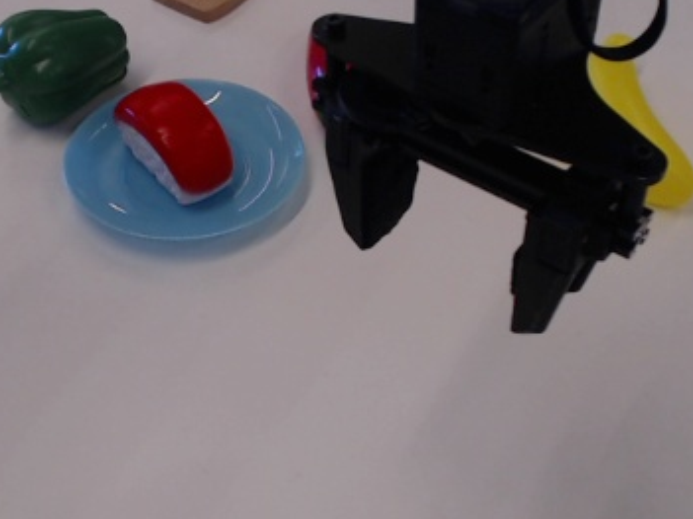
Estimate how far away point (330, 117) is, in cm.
32.5
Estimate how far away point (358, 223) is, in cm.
34.9
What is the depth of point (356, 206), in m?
0.344
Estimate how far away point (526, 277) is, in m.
0.315
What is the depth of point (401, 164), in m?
0.352
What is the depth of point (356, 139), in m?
0.324
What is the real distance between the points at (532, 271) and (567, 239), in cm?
1.9
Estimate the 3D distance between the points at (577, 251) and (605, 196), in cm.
1.5
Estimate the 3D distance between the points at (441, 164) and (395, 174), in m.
0.030
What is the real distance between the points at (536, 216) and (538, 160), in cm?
2.1
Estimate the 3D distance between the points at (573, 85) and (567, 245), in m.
0.041
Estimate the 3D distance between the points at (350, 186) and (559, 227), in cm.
6.7
